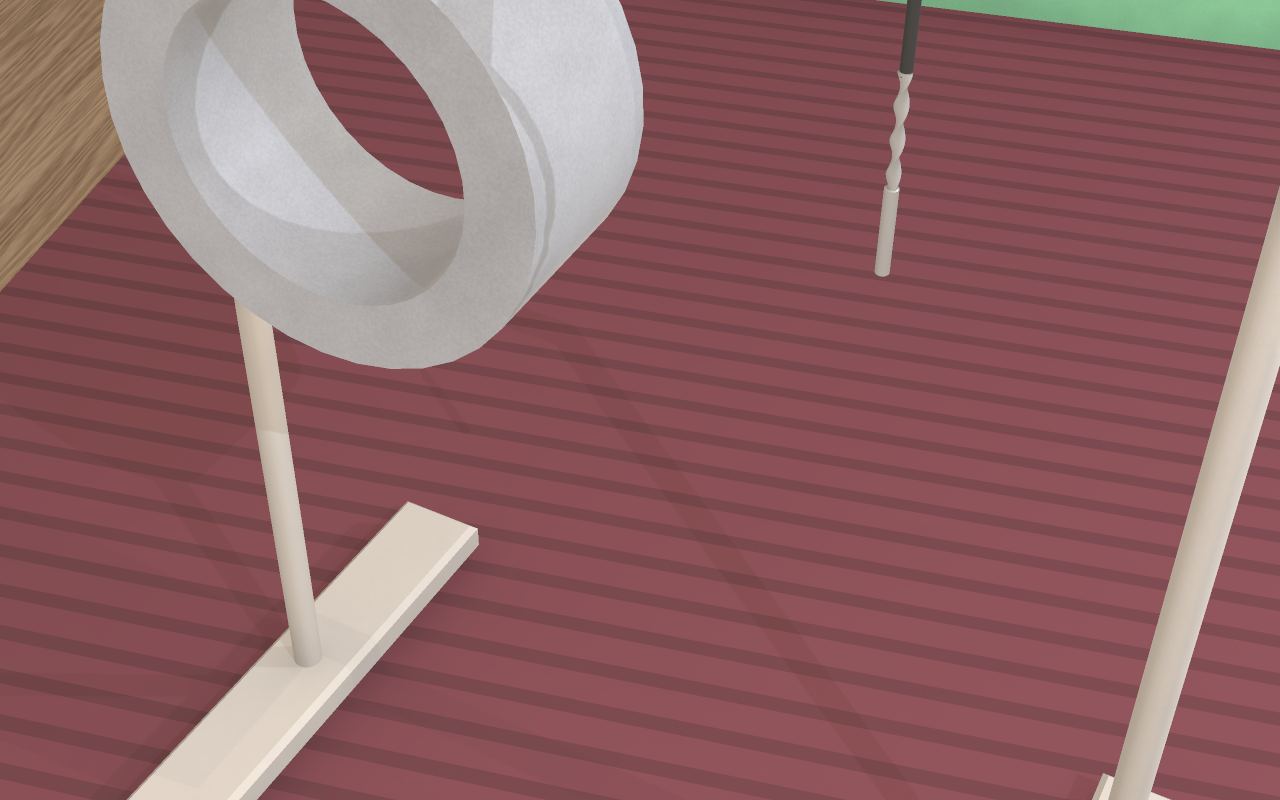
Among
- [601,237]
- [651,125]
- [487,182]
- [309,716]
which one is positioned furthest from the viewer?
[651,125]

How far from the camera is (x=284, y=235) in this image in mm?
411

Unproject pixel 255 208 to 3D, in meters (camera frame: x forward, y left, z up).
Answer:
(0.410, 0.088, 0.044)

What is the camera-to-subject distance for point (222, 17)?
39.4cm

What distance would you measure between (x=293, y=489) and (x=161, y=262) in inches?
11.10

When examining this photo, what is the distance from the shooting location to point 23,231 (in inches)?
81.42

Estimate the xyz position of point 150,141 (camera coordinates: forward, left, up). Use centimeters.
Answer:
(39.8, 10.9, 5.8)

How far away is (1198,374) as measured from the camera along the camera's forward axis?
0.728m

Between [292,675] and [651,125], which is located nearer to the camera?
[292,675]

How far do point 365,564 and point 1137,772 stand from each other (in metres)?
0.290

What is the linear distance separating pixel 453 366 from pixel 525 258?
0.366 meters

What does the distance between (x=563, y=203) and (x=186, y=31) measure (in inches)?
3.57

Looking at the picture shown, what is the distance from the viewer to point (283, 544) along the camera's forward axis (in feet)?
1.792

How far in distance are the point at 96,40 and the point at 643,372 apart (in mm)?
1912

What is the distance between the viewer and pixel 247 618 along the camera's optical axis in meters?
0.618

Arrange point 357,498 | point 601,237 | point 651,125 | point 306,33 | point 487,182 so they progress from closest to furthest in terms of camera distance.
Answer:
point 487,182 < point 357,498 < point 601,237 < point 651,125 < point 306,33

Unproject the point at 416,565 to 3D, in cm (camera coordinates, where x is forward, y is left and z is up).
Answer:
(61.8, 7.7, -5.7)

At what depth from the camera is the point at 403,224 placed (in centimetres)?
42.4

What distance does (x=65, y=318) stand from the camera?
75.0 centimetres

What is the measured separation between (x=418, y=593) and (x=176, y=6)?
283 mm

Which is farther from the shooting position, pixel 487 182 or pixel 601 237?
pixel 601 237

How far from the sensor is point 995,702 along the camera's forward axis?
1.942 feet

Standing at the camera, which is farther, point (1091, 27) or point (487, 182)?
point (1091, 27)
